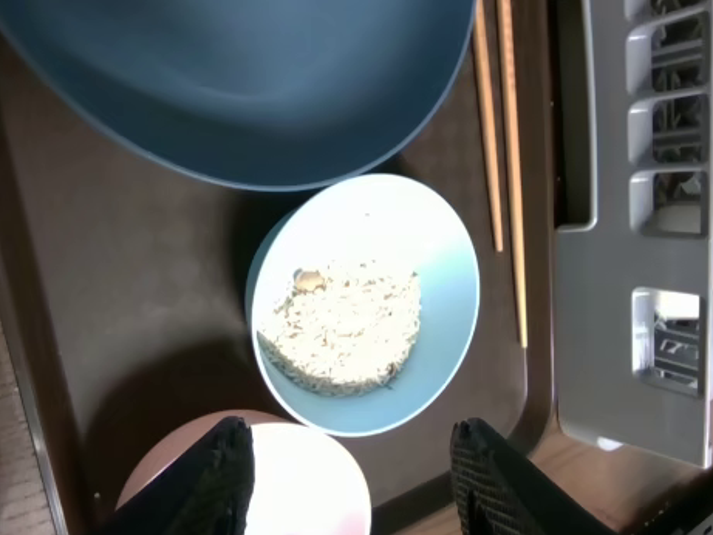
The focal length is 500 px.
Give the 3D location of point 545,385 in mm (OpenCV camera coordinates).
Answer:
(131, 82, 351)

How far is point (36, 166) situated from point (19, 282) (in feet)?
0.152

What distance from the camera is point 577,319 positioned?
0.346 m

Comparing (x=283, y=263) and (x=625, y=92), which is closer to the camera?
(x=283, y=263)

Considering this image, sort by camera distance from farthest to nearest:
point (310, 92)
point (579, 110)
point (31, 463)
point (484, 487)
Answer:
point (579, 110) → point (310, 92) → point (31, 463) → point (484, 487)

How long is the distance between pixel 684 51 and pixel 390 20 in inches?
6.13

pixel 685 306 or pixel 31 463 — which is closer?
pixel 31 463

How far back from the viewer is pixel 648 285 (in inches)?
11.75

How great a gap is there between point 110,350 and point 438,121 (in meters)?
0.208

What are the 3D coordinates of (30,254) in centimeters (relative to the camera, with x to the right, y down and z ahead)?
(-13.0, -0.5, 19.6)

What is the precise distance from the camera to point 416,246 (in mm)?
265

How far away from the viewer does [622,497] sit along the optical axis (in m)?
0.441

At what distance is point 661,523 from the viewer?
466 millimetres

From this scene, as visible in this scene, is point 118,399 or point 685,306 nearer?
point 118,399

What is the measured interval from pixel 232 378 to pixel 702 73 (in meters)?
0.281

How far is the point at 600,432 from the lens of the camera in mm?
351

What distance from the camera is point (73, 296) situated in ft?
0.677

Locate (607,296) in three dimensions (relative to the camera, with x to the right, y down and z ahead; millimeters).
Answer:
(161, 18, 323)

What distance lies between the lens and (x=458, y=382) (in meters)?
0.321

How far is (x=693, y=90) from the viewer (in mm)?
257

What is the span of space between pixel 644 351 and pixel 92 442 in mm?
314

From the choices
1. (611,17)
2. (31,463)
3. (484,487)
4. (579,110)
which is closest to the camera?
(484,487)

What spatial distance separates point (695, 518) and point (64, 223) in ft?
1.869
